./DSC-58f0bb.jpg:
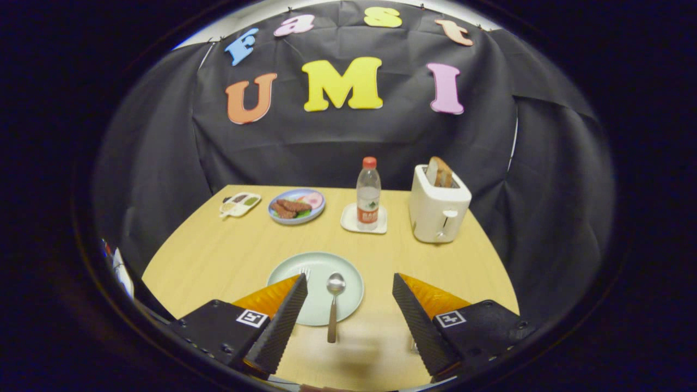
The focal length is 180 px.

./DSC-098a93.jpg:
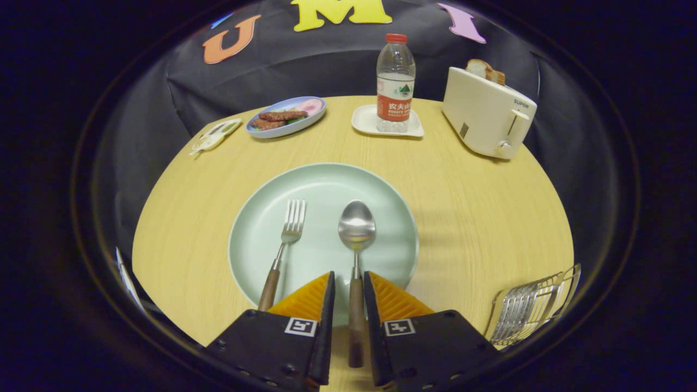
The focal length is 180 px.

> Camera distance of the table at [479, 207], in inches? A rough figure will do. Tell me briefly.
8 inches.
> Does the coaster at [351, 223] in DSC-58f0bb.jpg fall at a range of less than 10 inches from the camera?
no
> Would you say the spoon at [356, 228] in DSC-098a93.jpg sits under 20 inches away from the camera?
yes
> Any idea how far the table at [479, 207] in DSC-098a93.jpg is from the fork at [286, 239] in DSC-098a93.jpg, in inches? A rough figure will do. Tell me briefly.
Around 10 inches, point to point.
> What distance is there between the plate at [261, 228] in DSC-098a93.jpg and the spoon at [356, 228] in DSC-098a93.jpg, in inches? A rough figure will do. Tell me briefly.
Just about 5 inches.
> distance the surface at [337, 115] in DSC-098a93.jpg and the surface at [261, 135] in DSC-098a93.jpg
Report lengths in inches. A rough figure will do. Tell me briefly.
roughly 7 inches
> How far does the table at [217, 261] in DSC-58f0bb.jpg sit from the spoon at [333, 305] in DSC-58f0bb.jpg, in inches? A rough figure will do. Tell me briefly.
~14 inches
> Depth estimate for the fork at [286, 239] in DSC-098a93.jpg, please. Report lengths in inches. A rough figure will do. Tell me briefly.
Depth: 7 inches.
